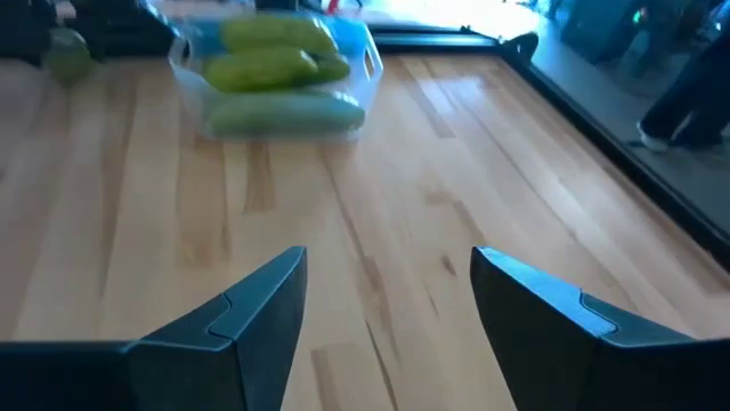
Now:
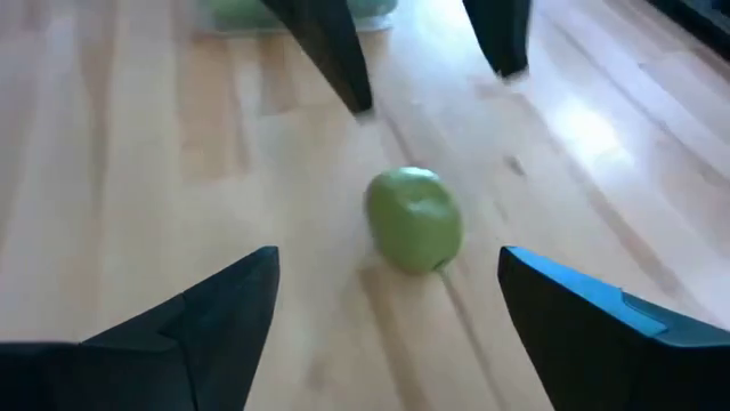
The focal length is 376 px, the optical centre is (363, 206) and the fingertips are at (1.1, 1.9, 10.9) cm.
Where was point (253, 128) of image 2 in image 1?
[237, 224]
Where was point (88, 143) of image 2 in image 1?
[99, 229]
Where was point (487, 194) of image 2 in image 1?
[422, 289]
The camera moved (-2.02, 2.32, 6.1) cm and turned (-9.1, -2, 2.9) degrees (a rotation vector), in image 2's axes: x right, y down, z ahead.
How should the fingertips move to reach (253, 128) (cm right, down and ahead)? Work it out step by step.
In image 1: (237, 224)
Lens distortion: small
With the camera's turn undone = (237, 224) rotated by (9.1, 2, -2.9) degrees = (251, 170)
Disparity in y = 170 - 128 = 42 px
Pixels from centre = 170 - 206 = -36 px
Depth = (focal length * move down - pixels from centre * move ahead) / disparity = (376 * 2.32 - (-36) * 6.1) / 42 = (872.32 - (-219.6)) / 42 = 1091.92 / 42 = 26.0 cm
Right of the camera = (x - centre x) * depth / focal length = (253 - 363) * 26.0 / 376 = -7.6 cm
Down from the camera = (y - centre y) * depth / focal length = (128 - 206) * 26.0 / 376 = -5.4 cm
Offset = (right, down, depth) - fingertips = (-7.6, -5.4, 26.0) - (1.1, 1.9, 10.9) = (-8.7, -7.3, 15.1) cm
Is that point where the fingertips would close? no
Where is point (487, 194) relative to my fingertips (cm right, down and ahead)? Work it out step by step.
In image 1: (422, 289)
Lens distortion: small
With the camera's turn undone = (422, 289) rotated by (9.1, 2, -2.9) degrees = (437, 225)
Disparity in x = 437 - 487 = -50 px
Pixels from centre = 437 - 363 = 74 px
Depth = (focal length * move right - pixels from centre * move ahead) / disparity = (376 * (-2.02) - 74 * 6.1) / (-50) = (-759.52 - 451.4) / (-50) = -1210.92 / (-50) = 24.2 cm
Right of the camera = (x - centre x) * depth / focal length = (487 - 363) * 24.2 / 376 = 8.0 cm
Down from the camera = (y - centre y) * depth / focal length = (194 - 206) * 24.2 / 376 = -0.8 cm
Offset = (right, down, depth) - fingertips = (8.0, -0.8, 24.2) - (1.1, 1.9, 10.9) = (6.9, -2.7, 13.3) cm
Is that point where the fingertips would close? no
